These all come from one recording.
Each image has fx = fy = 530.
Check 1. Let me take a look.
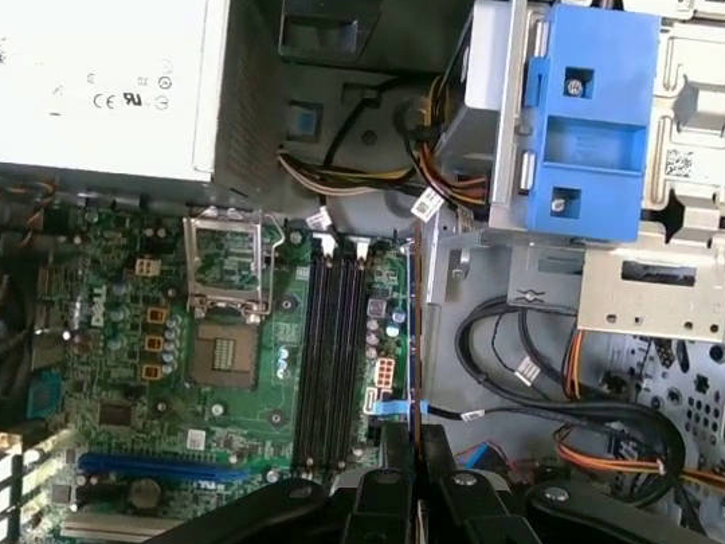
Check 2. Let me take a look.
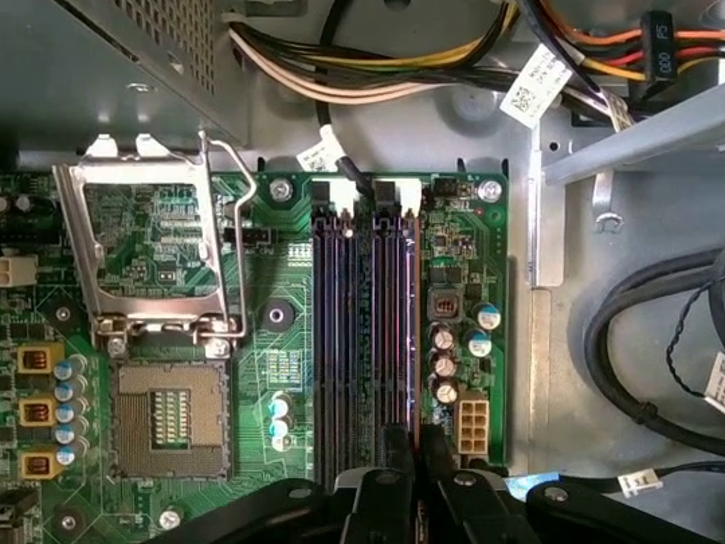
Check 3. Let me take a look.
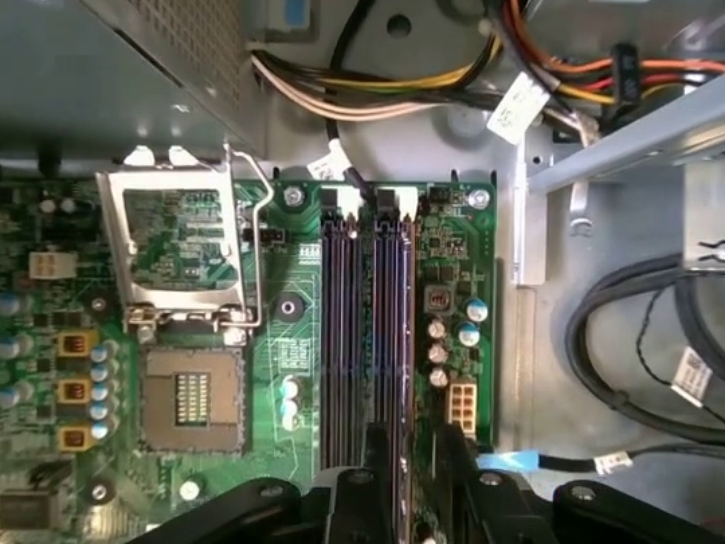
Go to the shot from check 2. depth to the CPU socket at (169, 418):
19 cm.
